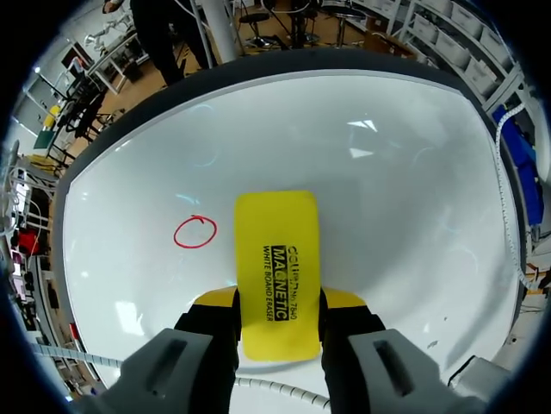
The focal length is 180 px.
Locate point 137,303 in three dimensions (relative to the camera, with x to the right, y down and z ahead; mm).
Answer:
(-146, 94, 125)

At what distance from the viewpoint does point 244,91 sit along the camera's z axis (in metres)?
0.17

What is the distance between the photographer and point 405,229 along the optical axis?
124 mm

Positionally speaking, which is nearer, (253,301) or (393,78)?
(253,301)

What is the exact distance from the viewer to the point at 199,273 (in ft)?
0.42

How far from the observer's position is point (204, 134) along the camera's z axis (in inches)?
6.19

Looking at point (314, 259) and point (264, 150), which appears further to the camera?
point (264, 150)

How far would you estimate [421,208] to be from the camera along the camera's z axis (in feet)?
0.41

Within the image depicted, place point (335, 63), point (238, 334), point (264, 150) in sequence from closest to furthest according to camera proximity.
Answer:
1. point (238, 334)
2. point (264, 150)
3. point (335, 63)

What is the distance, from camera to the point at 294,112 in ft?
0.51

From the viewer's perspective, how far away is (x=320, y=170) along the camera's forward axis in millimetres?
140

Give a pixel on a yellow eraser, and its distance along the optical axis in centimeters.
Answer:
(277, 259), 9.0 centimeters

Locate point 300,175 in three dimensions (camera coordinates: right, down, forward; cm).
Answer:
(1.6, -2.8, 14.0)

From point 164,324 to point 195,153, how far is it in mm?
167

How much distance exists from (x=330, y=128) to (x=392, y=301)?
0.519 ft

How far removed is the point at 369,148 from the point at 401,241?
0.276 feet

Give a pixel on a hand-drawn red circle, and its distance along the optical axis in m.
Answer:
[195,232], 0.136 m

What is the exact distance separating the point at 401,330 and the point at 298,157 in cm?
17.7

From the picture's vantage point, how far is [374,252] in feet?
0.40
